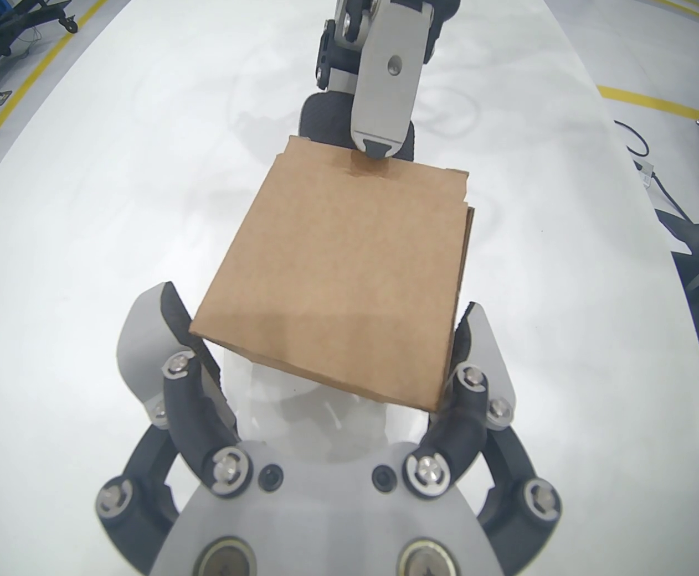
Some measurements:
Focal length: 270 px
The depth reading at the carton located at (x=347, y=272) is ninety-one millimetres.
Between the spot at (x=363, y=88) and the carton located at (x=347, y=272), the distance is sixty-eight millimetres.
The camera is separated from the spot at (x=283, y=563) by forty-three millimetres.
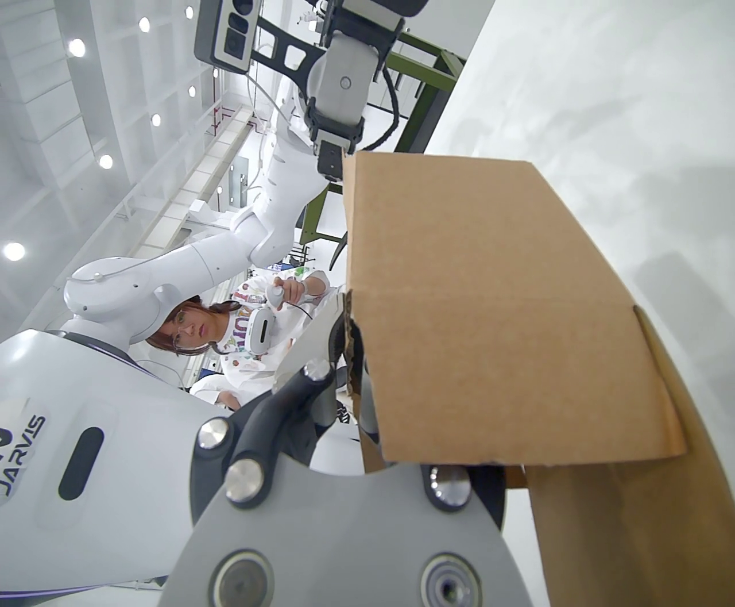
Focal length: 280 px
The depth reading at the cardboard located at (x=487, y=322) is sixty-eight millimetres.
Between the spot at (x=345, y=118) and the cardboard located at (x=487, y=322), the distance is two hundred fourteen millimetres.
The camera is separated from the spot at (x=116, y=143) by four thousand thirty-four millimetres.
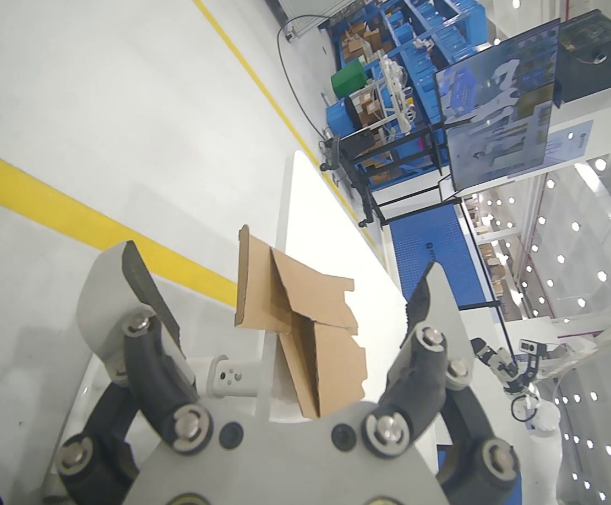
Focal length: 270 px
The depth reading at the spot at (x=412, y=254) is three thousand eight hundred fifty-nine millimetres.
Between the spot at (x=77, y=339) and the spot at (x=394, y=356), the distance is seven hundred thirty-nine millimetres.
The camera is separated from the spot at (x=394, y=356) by six hundred twenty-two millimetres.
